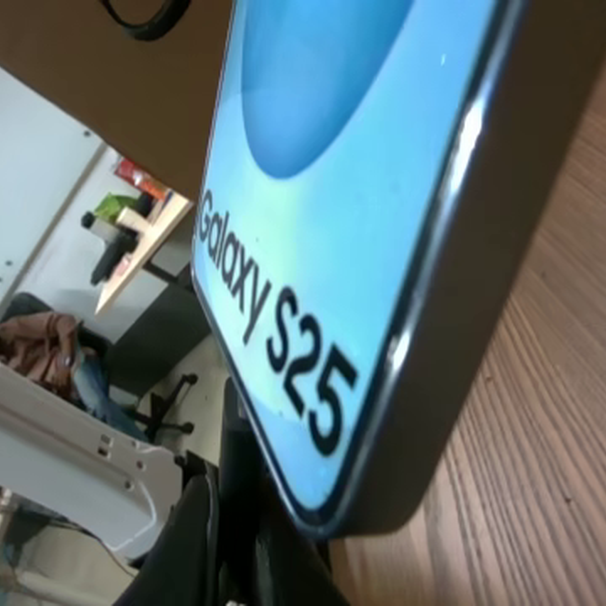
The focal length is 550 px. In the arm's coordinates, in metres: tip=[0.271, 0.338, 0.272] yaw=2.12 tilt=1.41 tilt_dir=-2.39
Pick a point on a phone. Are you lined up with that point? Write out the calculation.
Phone: pixel (377, 221)
Where the gripper would land if it went straight down: right of the picture
Error right in the picture ≈ 0.058 m, after correcting for the viewing angle (in raw pixels, the point is left of the landing spot)
Error up in the picture ≈ -0.017 m
Picture right, in the arm's axes = (cos(yaw), sin(yaw)) = (cos(2.12), sin(2.12)) = (-0.522, 0.853)
Picture up, in the arm's axes = (-sin(yaw), cos(yaw)) = (-0.853, -0.522)
Move = error right · picture right + error up · picture up = 0.058 · (-0.522, 0.853) + (-0.017) · (-0.853, -0.522) = (-0.016, 0.058) m
New position = tip + move = (0.271, 0.338) + (-0.016, 0.058) = (0.255, 0.396) m
Distance to move = √((-0.016)² + 0.058²) = 0.060 m
Lined up (within 0.02 m)? 0.060 ≥ 0.02, so no
